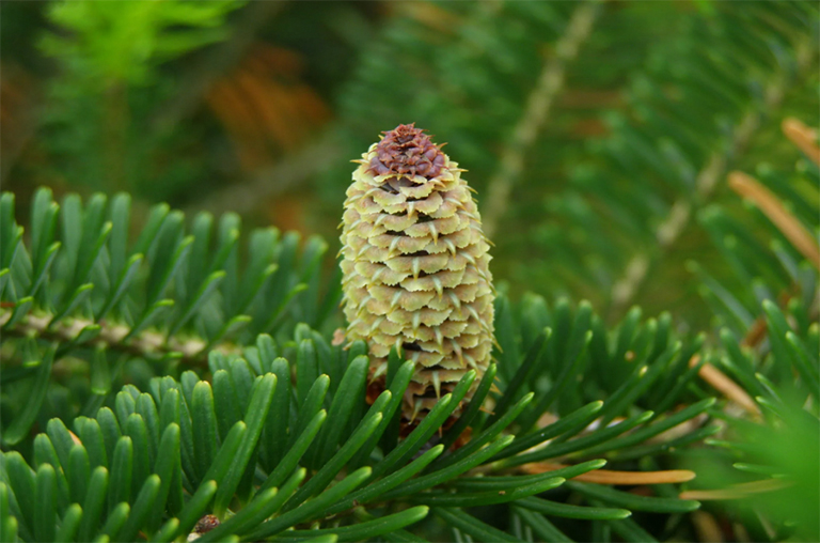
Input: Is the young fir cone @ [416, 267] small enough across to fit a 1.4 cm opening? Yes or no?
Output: no
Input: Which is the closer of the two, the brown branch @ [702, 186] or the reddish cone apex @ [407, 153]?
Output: reddish cone apex
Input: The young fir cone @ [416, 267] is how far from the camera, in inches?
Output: 7.3
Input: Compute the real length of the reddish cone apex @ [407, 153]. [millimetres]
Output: 13
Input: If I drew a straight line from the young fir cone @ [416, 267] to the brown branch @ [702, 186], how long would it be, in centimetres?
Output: 14.5
